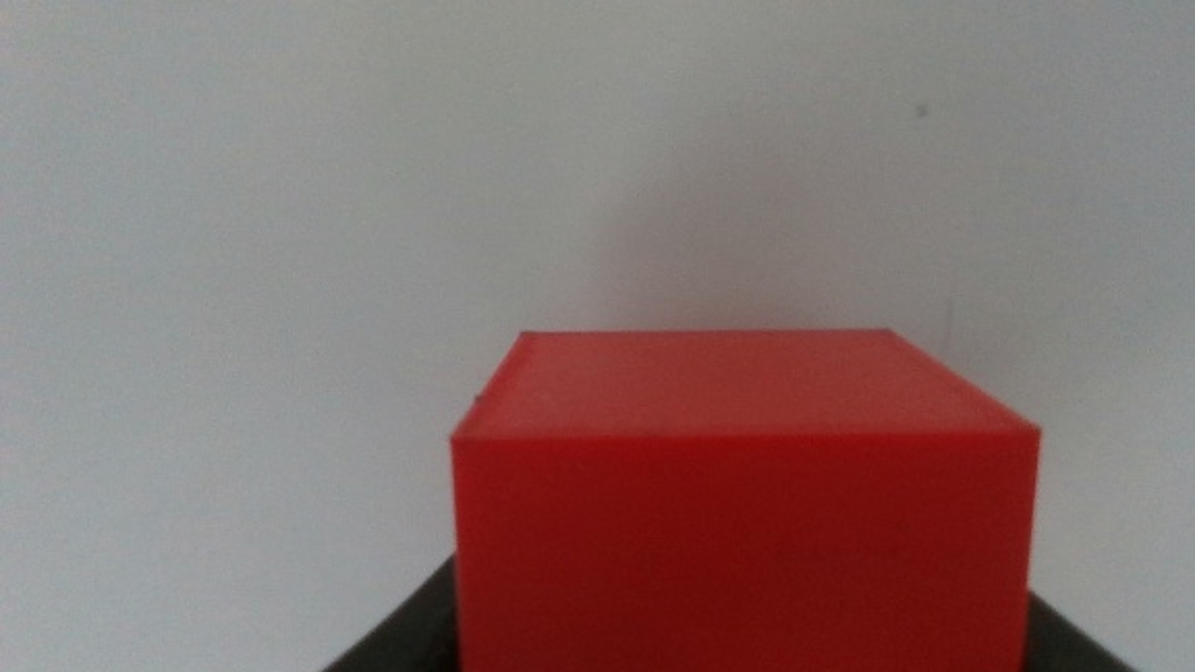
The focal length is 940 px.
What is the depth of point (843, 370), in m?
0.115
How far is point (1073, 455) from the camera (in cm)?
15.5
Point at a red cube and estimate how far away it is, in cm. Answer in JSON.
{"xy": [743, 494], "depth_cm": 8.7}
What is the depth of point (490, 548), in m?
0.087
